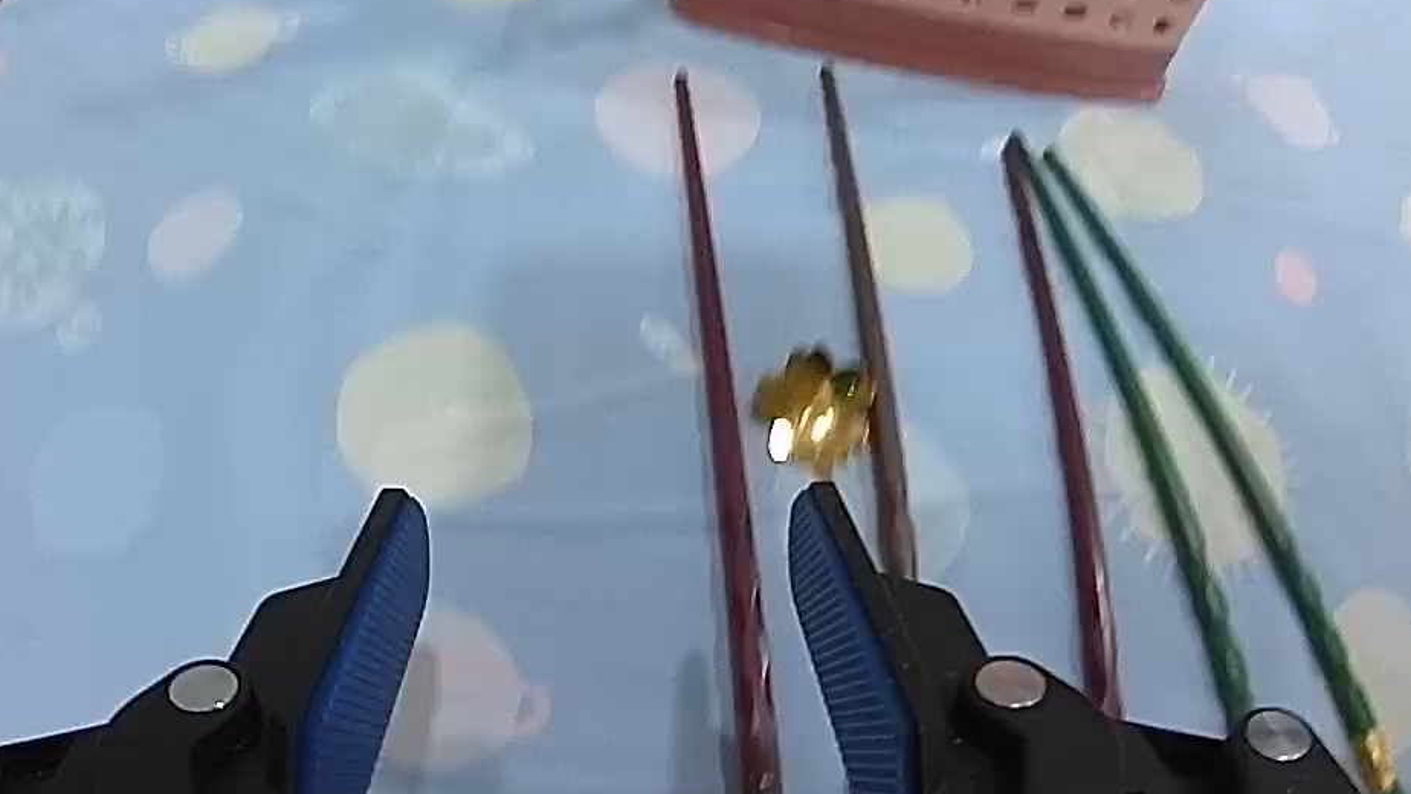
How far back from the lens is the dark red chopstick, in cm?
approximately 19.9 cm

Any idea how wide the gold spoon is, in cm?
approximately 3.0 cm

